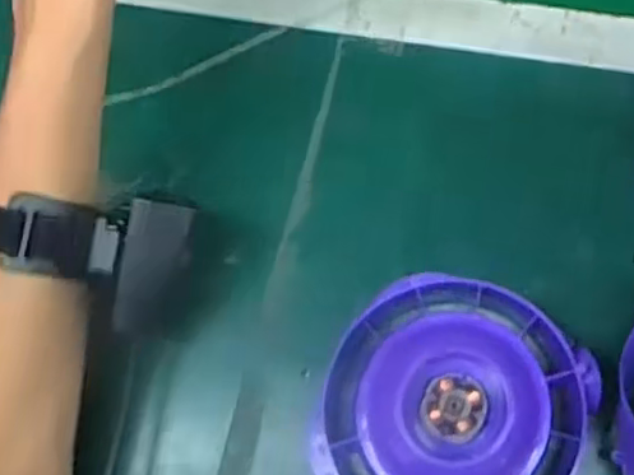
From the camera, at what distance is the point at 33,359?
1.248 feet

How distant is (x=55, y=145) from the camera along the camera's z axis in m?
0.381

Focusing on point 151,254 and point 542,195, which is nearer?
point 151,254

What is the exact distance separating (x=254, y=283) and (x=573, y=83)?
229 millimetres

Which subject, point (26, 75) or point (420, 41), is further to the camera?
point (420, 41)

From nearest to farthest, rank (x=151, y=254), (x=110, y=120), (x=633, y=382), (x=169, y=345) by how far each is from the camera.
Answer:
(x=633, y=382) < (x=151, y=254) < (x=169, y=345) < (x=110, y=120)

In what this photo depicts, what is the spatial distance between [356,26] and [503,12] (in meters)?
0.095

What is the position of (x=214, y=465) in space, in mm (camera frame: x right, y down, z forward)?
(-52, 122, 430)

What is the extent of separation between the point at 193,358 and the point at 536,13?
296 mm

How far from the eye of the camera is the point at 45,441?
38.4 cm

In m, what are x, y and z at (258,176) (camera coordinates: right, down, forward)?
(-0.034, -0.037, 0.474)

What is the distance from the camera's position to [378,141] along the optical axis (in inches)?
18.45

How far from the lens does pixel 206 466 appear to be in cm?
43.0

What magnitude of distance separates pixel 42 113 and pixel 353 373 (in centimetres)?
18.9

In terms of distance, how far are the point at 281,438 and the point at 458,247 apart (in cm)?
14.7

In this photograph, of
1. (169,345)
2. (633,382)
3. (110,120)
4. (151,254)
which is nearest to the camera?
(633,382)

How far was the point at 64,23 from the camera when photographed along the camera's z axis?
0.369 metres

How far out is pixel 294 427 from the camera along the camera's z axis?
433 mm

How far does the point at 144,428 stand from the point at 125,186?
0.463 ft

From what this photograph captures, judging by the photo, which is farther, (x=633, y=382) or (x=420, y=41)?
(x=420, y=41)

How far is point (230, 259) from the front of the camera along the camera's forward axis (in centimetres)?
46.1

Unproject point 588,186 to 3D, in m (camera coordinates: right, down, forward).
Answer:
(0.165, -0.031, 0.447)

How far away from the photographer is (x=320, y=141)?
0.471m
